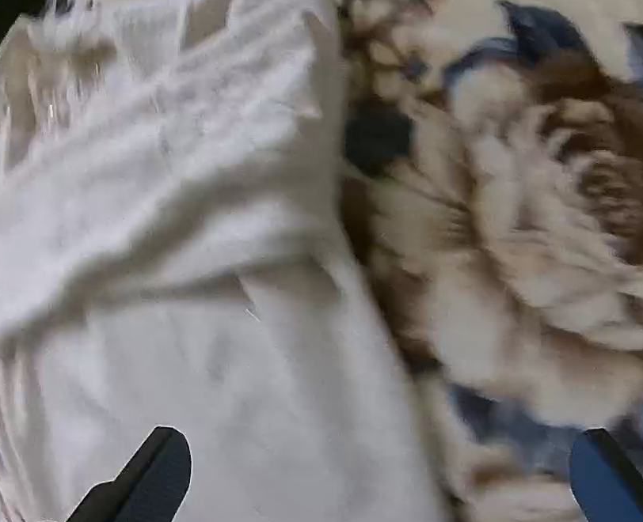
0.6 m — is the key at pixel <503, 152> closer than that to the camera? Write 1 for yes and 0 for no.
Not visible

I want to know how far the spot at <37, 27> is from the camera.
0.39 m

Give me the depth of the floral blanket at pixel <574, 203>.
0.20 m

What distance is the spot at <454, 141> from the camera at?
0.22 m

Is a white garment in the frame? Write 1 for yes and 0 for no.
1

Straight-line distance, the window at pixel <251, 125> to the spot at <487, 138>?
Not in view

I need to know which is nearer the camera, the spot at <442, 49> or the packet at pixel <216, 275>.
Not found

